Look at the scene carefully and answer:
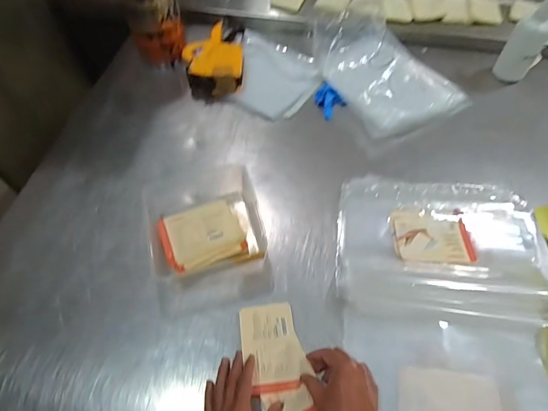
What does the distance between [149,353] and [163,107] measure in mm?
580

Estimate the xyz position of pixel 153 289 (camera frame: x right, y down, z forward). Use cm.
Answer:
(-20.5, 14.2, 63.2)

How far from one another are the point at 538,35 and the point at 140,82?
0.93 meters

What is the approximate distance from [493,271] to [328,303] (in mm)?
280

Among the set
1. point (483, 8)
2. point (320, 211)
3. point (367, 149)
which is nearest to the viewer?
point (320, 211)

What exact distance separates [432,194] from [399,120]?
18.3cm

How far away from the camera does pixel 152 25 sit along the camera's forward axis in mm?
859

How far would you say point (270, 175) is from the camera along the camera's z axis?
76.7cm

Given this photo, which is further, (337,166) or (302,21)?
(302,21)

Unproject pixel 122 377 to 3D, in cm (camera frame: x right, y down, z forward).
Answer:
(-23.1, 26.2, 56.8)

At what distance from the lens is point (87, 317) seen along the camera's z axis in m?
0.61

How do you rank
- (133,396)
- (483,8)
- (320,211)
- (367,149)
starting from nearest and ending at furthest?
(133,396) → (320,211) → (367,149) → (483,8)

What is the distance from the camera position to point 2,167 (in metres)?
0.98

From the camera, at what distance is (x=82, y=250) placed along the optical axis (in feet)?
2.16

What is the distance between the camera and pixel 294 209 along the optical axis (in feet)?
2.37

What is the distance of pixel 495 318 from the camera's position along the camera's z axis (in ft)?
1.90

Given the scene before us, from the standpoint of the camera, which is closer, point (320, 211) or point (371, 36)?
point (320, 211)

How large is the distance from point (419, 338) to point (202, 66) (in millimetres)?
706

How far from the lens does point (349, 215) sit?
0.68m

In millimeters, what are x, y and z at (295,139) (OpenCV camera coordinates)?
(47, -144, 810)

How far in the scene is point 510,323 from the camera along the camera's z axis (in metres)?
0.57

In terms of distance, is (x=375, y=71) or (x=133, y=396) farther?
(x=375, y=71)

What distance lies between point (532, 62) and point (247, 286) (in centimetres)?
82.4
